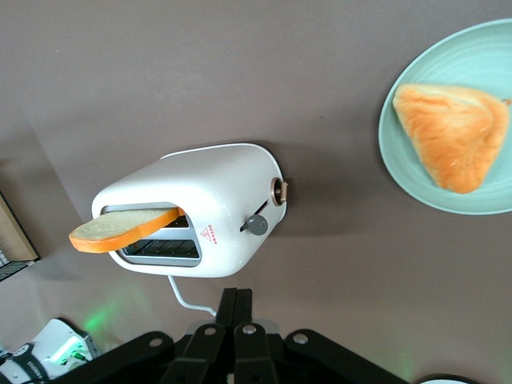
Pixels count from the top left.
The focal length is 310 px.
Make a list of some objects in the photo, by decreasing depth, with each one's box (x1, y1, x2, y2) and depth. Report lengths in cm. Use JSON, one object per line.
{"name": "white toaster", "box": [92, 143, 287, 278], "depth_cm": 33.4}
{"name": "bread slice", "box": [69, 208, 182, 253], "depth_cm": 32.9}
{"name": "light green plate", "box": [379, 19, 512, 214], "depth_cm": 30.8}
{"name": "bread slice", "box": [393, 84, 510, 194], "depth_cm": 30.8}

